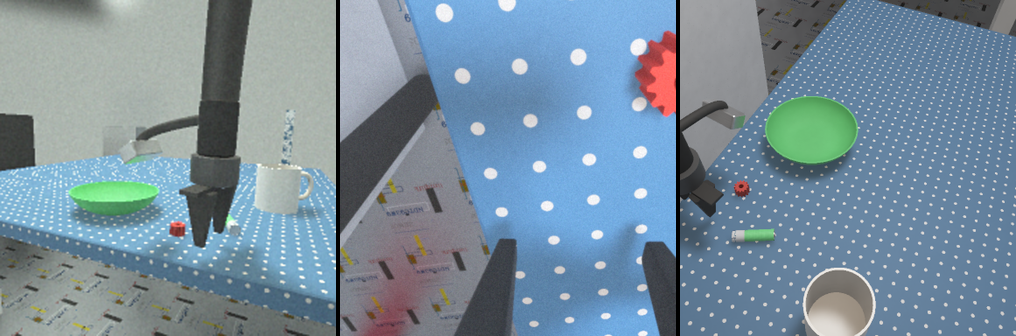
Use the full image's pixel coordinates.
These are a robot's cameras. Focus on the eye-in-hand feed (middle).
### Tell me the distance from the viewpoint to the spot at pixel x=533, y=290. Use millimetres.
Approx. 178 mm.

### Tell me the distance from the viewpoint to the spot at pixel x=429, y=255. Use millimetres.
Approx. 1304 mm.

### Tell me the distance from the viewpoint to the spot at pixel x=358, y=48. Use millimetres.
Approx. 758 mm.

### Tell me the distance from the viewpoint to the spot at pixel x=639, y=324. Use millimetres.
Approx. 187 mm.

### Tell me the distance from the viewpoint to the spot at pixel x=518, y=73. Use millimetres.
Approx. 120 mm.

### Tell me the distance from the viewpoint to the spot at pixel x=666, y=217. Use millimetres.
Approx. 147 mm.

